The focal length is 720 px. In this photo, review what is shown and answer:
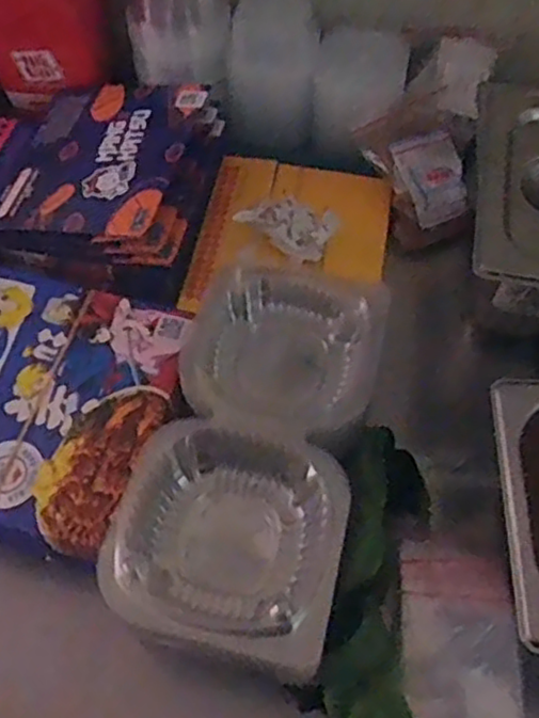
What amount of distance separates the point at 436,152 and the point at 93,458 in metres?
0.387

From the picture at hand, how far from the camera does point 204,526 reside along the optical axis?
0.452 metres

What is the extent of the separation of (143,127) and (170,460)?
30.4 cm

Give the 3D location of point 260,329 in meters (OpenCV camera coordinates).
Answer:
(-0.006, -0.023, 0.532)

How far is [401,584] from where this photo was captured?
47.7 cm

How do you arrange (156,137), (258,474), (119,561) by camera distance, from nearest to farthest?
1. (119,561)
2. (258,474)
3. (156,137)

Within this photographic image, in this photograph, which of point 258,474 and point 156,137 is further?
point 156,137

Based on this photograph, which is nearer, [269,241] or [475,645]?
[475,645]

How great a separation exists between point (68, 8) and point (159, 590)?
0.466m

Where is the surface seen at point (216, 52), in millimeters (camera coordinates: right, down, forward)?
(-49, -278, 631)

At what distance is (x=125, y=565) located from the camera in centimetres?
39.7

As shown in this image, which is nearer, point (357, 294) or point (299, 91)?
point (357, 294)

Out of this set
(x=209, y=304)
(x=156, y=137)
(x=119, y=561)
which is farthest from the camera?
(x=156, y=137)

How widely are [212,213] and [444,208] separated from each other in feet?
0.662

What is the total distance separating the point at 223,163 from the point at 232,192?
1.56 inches

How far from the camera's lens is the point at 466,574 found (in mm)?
491

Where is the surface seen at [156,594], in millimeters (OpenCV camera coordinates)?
(-61, 126, 397)

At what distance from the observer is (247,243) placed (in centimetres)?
60.2

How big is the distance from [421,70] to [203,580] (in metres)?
0.460

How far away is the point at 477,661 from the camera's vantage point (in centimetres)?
47.0

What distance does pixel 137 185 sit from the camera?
56.0 centimetres

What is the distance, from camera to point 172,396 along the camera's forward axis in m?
0.489

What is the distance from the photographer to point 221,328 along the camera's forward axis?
0.522 meters
